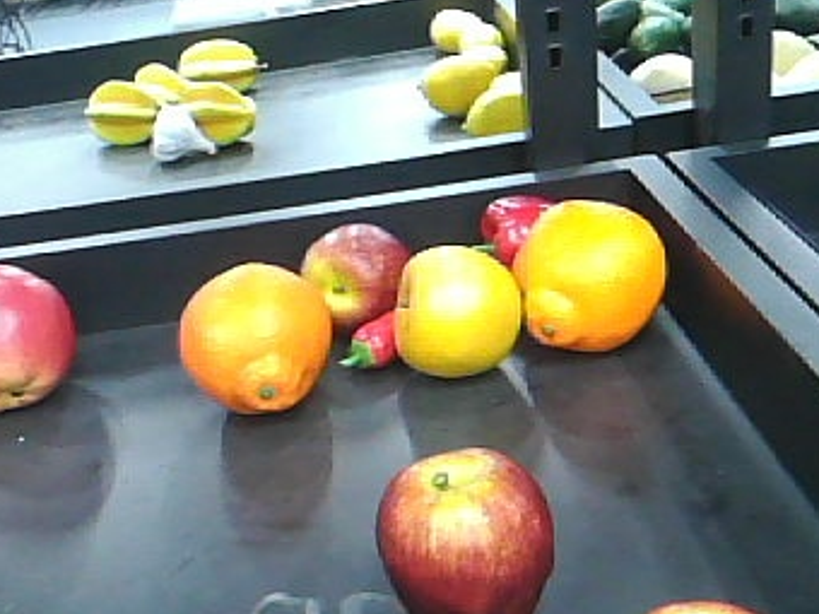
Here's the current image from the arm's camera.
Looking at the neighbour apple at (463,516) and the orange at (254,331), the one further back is the orange.
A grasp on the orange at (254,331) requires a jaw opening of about 9.4 centimetres.
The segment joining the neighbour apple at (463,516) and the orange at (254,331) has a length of 26.3 centimetres.
